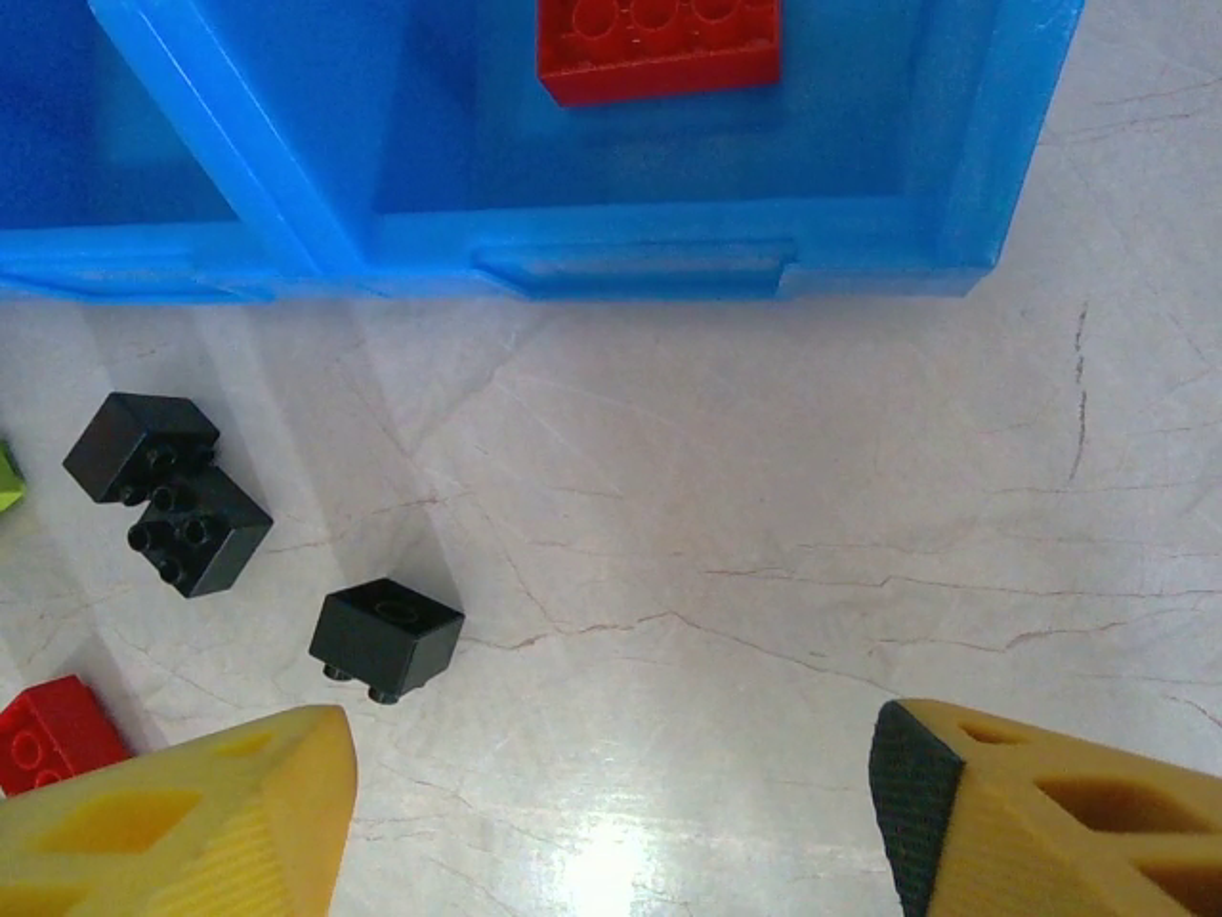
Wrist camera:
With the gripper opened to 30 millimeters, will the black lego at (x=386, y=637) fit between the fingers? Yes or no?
no
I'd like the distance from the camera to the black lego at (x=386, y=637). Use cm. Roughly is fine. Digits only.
21
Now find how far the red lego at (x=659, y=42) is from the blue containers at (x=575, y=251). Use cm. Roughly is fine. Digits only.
7
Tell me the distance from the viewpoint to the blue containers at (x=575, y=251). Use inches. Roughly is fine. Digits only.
7
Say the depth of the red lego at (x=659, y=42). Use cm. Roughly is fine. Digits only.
20
